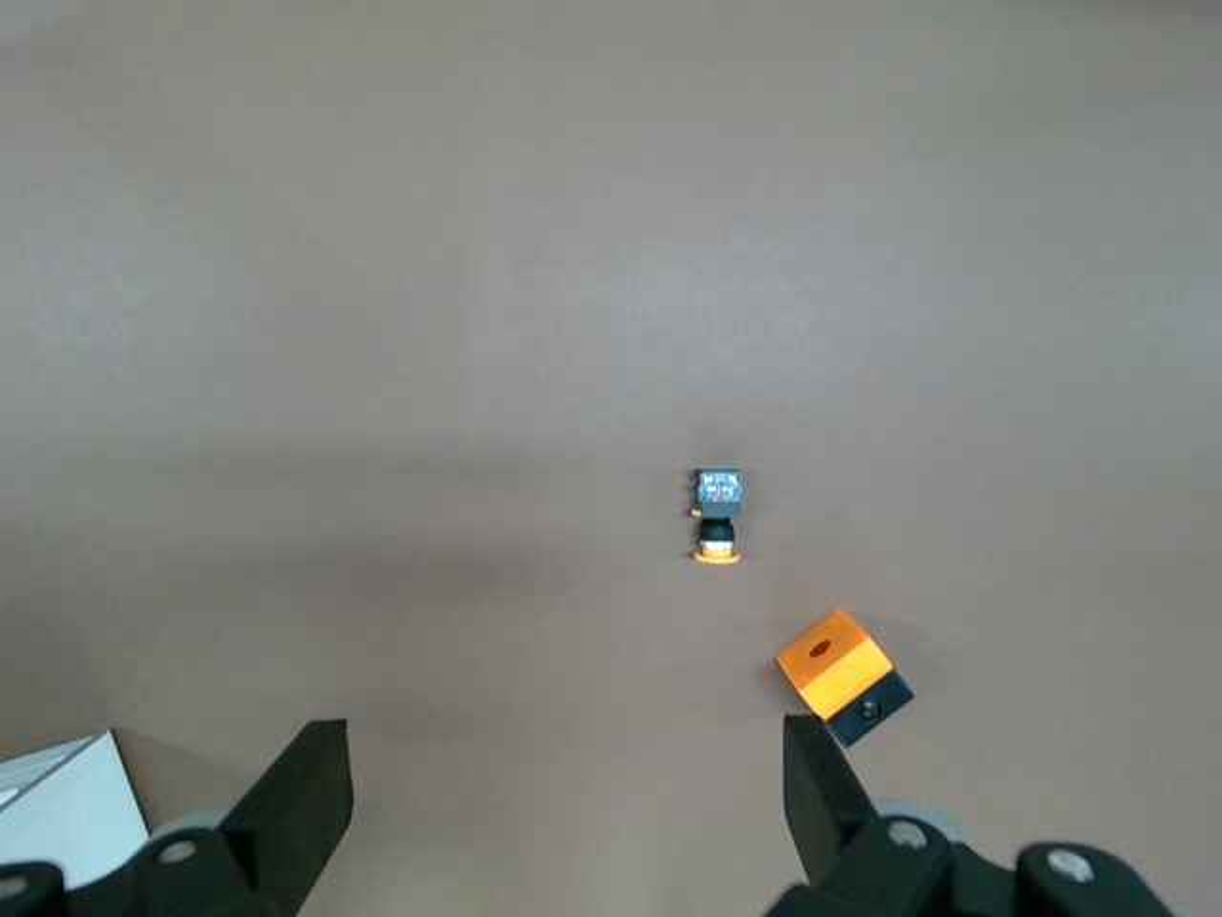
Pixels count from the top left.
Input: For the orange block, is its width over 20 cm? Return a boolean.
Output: False
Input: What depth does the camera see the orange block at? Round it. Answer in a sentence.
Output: It's 59 cm away.
